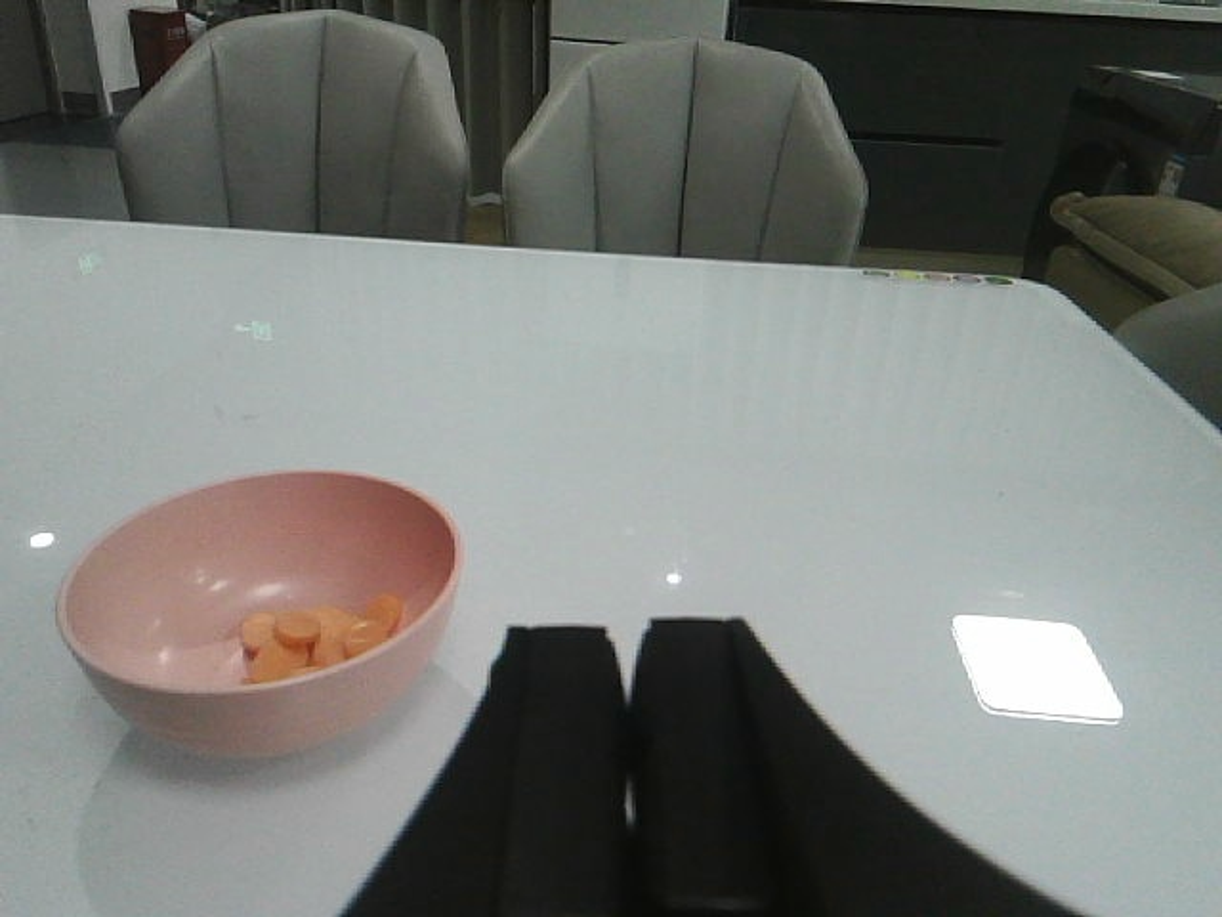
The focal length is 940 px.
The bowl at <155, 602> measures 0.12 m across.
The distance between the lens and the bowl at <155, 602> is 0.35 m.
